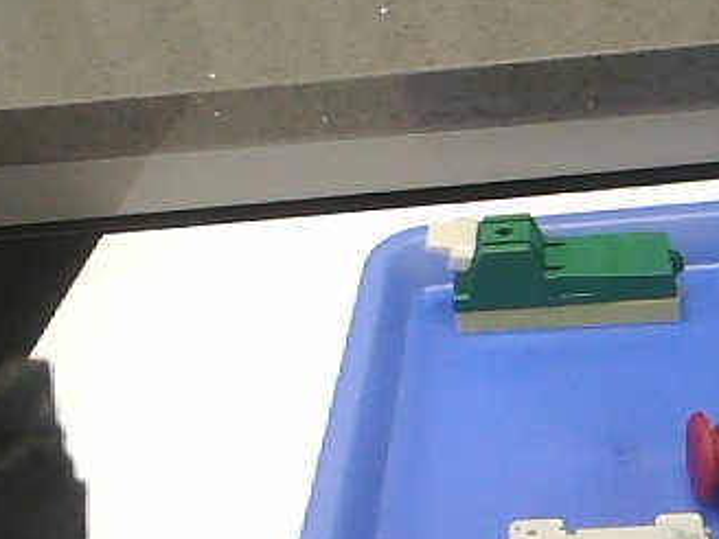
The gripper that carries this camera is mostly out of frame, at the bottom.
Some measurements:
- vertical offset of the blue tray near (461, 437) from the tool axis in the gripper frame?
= 8.0 inches down
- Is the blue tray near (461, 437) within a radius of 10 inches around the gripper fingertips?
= no
